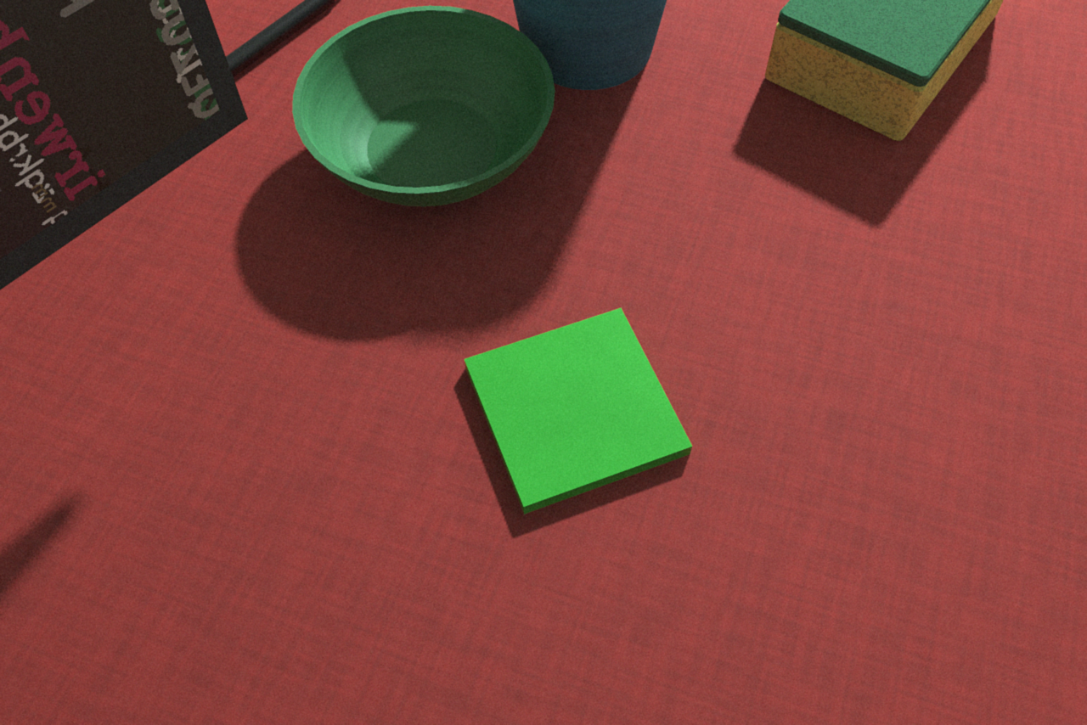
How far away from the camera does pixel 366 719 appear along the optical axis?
32.4 centimetres

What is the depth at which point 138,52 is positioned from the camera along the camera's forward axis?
30.1 cm

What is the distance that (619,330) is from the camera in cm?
39.3

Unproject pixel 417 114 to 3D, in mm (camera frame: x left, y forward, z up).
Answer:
(58, 459, 114)

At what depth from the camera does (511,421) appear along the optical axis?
0.372 m

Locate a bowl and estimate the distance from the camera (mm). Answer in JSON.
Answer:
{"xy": [424, 103], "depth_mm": 462}

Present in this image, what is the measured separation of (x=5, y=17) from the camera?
0.264m

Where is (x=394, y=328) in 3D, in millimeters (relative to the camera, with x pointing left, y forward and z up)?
(60, 402, 13)

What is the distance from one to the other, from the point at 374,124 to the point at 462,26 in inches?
2.34

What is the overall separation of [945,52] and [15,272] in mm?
371

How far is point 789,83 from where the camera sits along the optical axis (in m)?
0.465

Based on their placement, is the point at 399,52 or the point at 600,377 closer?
the point at 600,377

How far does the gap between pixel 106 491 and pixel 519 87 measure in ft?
0.787

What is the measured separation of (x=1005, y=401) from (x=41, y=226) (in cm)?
34.5

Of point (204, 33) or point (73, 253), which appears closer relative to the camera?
point (204, 33)

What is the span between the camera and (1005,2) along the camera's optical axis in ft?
1.642

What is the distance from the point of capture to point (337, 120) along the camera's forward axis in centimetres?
44.2

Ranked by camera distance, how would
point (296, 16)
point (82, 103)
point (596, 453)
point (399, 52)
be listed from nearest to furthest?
1. point (82, 103)
2. point (596, 453)
3. point (399, 52)
4. point (296, 16)
